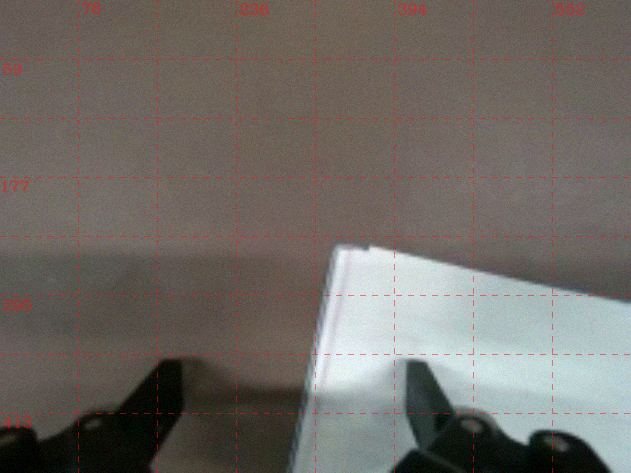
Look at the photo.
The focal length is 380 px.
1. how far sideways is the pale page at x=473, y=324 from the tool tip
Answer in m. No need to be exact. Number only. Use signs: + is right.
+0.07
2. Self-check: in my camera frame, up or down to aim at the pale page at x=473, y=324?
up
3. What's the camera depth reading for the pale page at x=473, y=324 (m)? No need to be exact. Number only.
0.14
